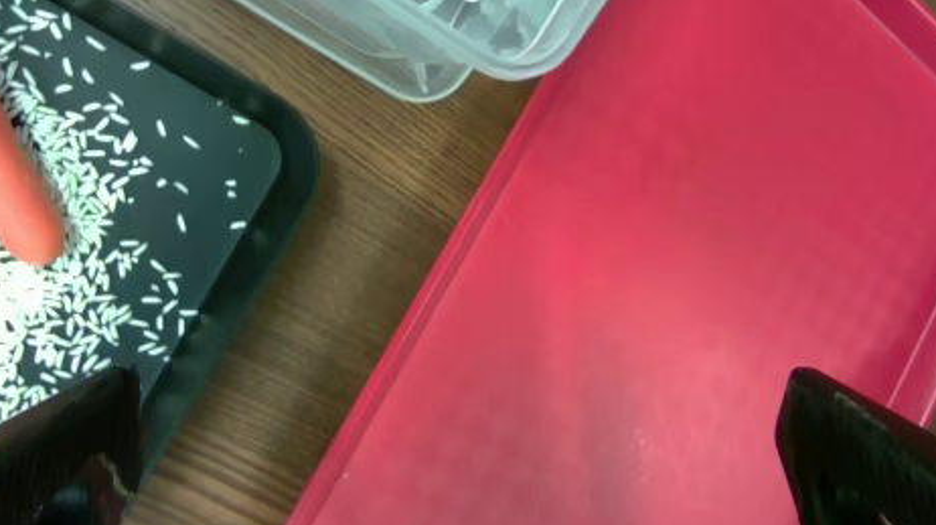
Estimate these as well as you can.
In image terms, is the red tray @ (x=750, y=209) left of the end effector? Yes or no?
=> No
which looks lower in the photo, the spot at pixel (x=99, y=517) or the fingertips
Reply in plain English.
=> In the photo, the spot at pixel (x=99, y=517) appears lower than the fingertips.
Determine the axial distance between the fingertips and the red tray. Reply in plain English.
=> Approx. 21.5 centimetres.
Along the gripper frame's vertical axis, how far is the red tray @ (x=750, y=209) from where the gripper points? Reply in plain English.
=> Move the gripper 8.9 centimetres down.
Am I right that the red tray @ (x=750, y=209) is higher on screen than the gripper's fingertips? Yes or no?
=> Yes.
